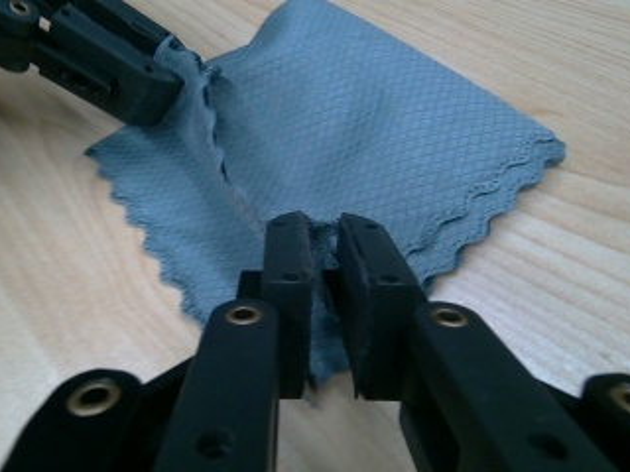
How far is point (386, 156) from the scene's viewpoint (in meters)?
0.131

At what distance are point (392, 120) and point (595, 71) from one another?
88 millimetres

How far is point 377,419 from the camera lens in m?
0.108

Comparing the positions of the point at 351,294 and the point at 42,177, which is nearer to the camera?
the point at 351,294

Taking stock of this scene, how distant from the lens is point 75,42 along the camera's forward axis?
4.98 inches

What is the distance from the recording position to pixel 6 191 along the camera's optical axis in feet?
0.507

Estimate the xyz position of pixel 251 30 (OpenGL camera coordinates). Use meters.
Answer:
(-0.030, 0.095, -0.196)

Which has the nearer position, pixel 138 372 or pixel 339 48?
pixel 138 372

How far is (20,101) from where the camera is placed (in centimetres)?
18.2

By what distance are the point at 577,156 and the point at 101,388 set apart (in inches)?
6.06

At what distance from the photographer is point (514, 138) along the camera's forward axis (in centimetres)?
13.1

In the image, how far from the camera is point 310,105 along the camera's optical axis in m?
0.143

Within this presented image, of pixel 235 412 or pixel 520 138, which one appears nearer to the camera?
pixel 235 412

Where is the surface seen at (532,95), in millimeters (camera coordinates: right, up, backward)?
(80, 52, -162)

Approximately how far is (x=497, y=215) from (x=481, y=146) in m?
0.022

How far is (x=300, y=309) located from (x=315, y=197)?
0.187 feet

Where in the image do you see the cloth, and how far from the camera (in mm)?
(363,118), 139 mm

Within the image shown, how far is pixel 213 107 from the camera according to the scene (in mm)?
143
